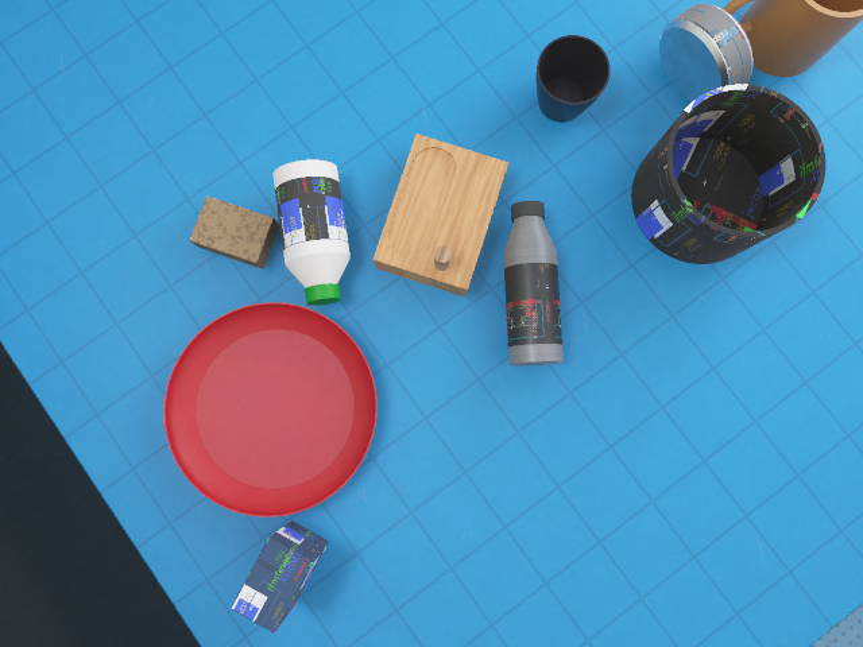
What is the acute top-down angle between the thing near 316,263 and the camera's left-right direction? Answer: 81 deg
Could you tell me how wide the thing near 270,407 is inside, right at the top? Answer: 183 millimeters
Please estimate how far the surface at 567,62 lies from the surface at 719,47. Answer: 131 millimeters
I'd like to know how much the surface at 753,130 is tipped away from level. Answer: 90 deg
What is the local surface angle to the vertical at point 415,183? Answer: 90 deg
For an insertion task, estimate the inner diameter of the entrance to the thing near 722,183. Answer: 117 millimeters
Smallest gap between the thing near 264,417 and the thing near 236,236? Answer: 35 millimeters
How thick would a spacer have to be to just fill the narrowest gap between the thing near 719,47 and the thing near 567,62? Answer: 64 millimeters
